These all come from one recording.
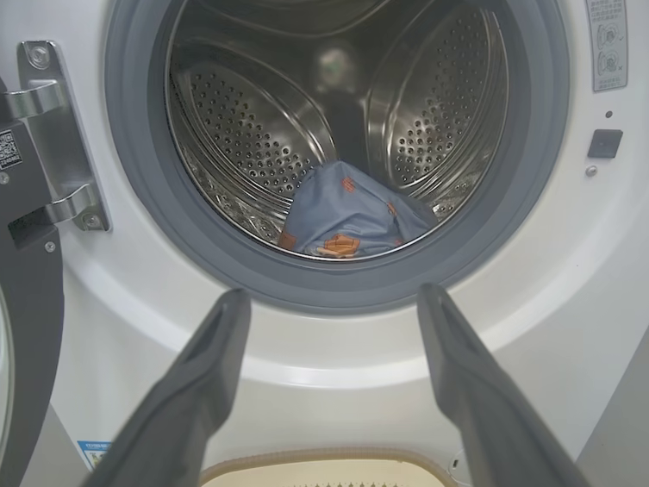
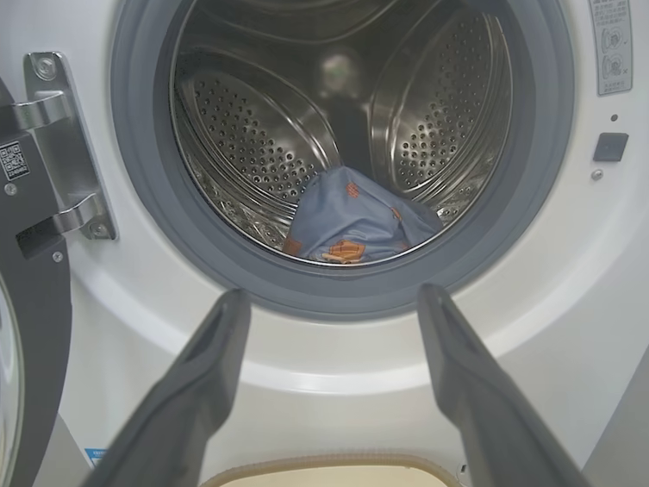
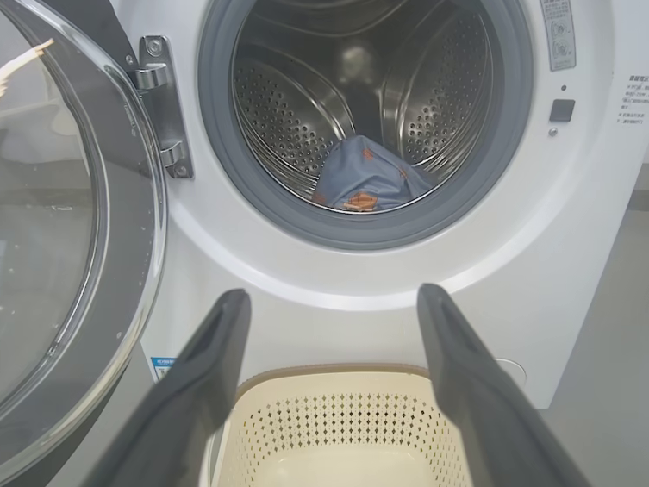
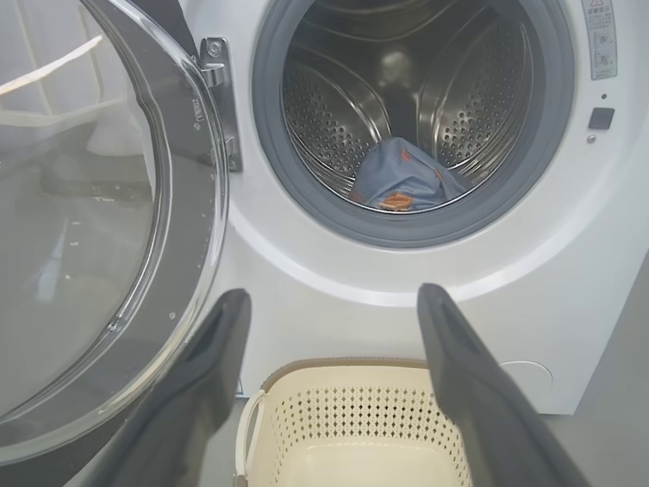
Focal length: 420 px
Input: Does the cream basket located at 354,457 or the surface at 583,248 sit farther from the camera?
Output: the cream basket located at 354,457
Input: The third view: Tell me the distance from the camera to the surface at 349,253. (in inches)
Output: 20.2 inches
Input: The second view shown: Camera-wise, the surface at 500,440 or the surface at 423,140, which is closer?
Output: the surface at 500,440
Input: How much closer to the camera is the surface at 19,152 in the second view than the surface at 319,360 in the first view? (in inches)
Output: 6.5 inches
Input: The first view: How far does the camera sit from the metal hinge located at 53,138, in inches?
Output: 11.7 inches
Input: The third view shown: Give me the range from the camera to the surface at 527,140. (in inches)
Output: 17.1 inches
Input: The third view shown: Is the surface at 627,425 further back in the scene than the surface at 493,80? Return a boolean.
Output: true
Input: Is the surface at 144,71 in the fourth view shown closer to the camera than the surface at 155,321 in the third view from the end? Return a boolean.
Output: true
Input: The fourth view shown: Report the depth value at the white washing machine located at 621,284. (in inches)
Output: 19.6 inches
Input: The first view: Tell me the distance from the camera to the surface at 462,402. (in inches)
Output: 3.0 inches
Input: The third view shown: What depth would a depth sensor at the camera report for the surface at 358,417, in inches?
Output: 23.1 inches
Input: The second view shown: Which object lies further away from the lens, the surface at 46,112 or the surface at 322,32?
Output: the surface at 322,32
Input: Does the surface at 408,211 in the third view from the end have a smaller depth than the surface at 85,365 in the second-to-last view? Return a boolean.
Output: false
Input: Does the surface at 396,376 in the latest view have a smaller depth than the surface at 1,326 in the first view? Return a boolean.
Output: false
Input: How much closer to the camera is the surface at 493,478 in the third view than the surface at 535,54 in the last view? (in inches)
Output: 13.6 inches
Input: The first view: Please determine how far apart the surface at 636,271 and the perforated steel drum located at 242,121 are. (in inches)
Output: 21.5 inches
